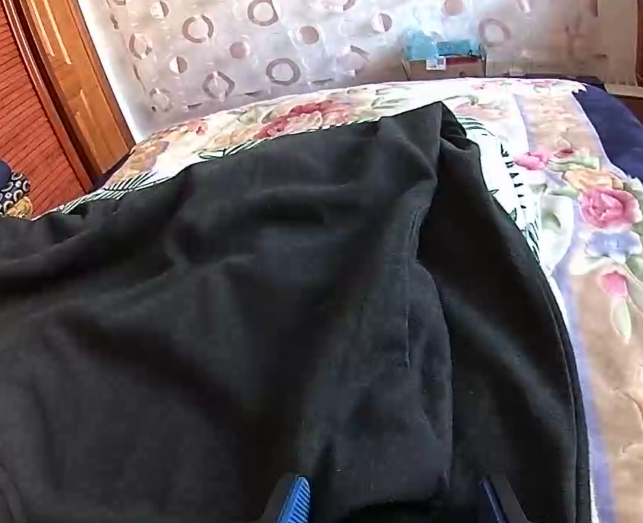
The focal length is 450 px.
At what distance from the camera does the point at (189, 144) appear, in mm?
=> Approx. 1385 mm.
At what distance from the camera does the point at (318, 107) appear, in mm?
=> Approx. 1359 mm.
At what distance from the camera does the point at (124, 218) appear, in mm?
=> Approx. 272 mm.
At what distance from the camera does the point at (591, 211) appear, in mm?
=> Approx. 684 mm.
At what distance from the camera does the point at (141, 359) appear, in mm?
=> Approx. 195 mm.
At what distance from the camera does the point at (203, 406) appear, in mm?
=> Approx. 170 mm.
Tell me the distance from the viewpoint to the point at (477, 59). Measure in mm.
=> Approx. 1662 mm.
